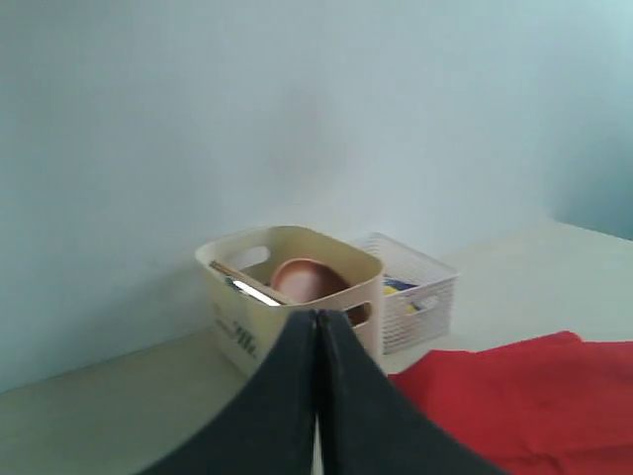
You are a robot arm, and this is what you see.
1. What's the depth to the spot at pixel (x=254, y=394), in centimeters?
Approximately 7.9 cm.
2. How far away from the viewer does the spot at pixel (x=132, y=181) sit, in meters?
Approximately 0.626 m.
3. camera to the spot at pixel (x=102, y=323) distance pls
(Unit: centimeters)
Approximately 65.5 cm.
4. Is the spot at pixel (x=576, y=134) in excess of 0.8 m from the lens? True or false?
True.
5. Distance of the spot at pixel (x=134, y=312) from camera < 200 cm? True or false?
True.
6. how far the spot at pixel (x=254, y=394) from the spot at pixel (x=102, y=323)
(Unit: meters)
Approximately 0.649 m.
